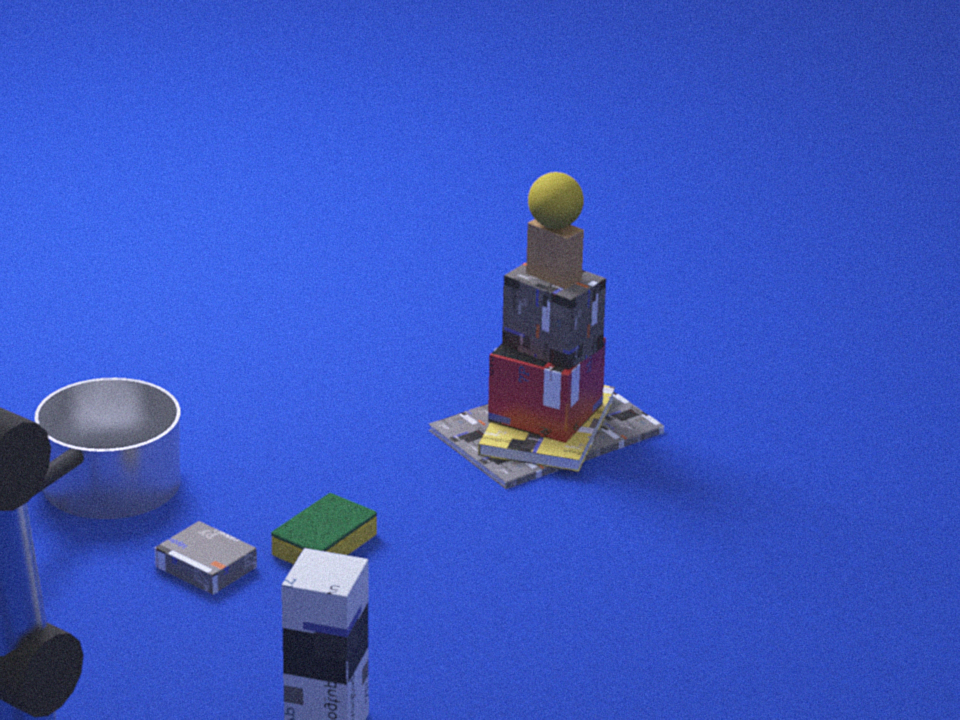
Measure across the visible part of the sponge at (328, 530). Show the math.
Physical size ≈ 11.7 cm
Endpoints: (284, 560), (364, 506)
Size in the image = √((364 - 284)² + (560 - 506)²) = 97 px
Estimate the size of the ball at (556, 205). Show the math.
Physical size ≈ 6.6 cm
Endpoints: (556, 172), (556, 228)
Size in the image = 228 - 172 = 56 px
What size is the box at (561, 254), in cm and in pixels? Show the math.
Physical size ≈ 6.8 cm
Endpoints: (527, 253), (582, 255)
Size in the image = √((582 - 527)² + (255 - 253)²) = 55 px
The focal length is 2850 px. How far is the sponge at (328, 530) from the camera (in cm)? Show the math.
Distance = focal length · physical size / size in the image = 2850 · 11.7 / 97 = 343.8 cm
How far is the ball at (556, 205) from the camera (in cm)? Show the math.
Distance = focal length · physical size / size in the image = 2850 · 6.6 / 56 = 335.9 cm
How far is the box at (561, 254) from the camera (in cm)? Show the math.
Distance = focal length · physical size / size in the image = 2850 · 6.8 / 55 = 352.4 cm
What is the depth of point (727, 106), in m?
4.398
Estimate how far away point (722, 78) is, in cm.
449.2
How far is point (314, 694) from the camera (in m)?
2.928
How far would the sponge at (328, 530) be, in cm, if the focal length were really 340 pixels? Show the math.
Distance = focal length · physical size / size in the image = 340 · 11.7 / 97 = 41.0 cm
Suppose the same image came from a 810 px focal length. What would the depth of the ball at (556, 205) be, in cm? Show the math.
Distance = focal length · physical size / size in the image = 810 · 6.6 / 56 = 95.5 cm
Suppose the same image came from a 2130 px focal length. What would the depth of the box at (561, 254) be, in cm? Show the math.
Distance = focal length · physical size / size in the image = 2130 · 6.8 / 55 = 263.3 cm
